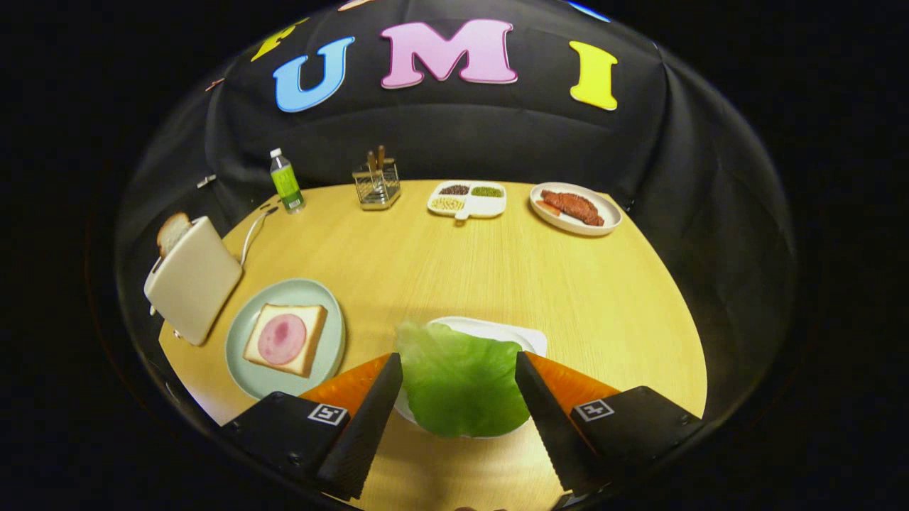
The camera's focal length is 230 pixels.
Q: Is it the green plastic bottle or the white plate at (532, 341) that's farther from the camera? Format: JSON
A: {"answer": "green plastic bottle"}
